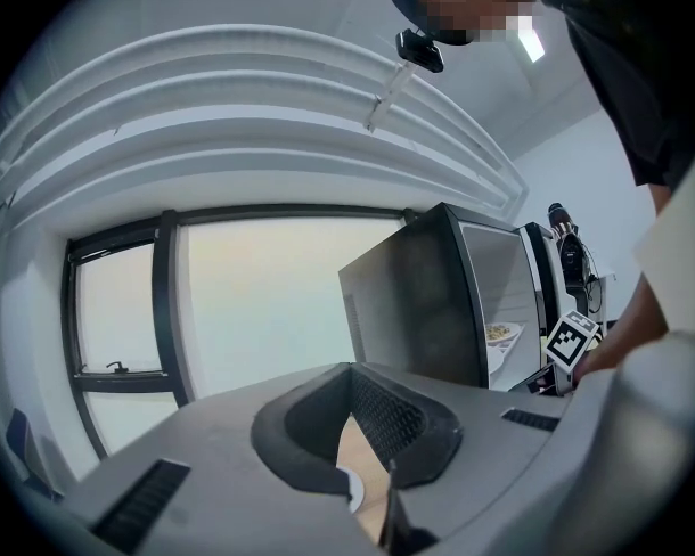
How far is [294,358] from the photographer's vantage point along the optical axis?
2.779 feet

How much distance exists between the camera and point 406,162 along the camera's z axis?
1078 millimetres

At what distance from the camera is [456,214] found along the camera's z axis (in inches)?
7.23

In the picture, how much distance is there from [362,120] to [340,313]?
41.73 inches

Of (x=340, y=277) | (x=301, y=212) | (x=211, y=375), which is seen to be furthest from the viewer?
(x=301, y=212)

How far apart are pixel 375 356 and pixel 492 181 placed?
2186 millimetres

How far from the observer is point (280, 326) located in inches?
33.78

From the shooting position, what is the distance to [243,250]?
0.866 metres

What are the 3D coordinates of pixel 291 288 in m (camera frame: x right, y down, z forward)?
(-0.312, 0.060, 0.923)

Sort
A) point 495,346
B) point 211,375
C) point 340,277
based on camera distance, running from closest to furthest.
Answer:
point 495,346
point 340,277
point 211,375

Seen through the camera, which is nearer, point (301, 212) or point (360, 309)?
point (360, 309)

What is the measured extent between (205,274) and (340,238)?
823mm

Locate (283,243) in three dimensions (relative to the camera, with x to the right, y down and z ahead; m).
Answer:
(-0.376, -0.205, 0.962)

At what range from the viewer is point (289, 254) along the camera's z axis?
962mm

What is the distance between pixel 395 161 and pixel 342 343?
4.114ft

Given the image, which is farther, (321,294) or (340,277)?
(321,294)

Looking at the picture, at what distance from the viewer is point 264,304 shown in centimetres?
85.2

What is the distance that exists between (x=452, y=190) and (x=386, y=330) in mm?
1635

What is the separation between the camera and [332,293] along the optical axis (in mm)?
1006

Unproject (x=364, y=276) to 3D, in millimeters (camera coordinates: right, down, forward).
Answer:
(35, -4, 357)

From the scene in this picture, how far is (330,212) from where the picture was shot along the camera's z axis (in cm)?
109.6

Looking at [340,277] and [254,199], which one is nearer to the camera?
[340,277]

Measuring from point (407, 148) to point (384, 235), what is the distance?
2.080 ft
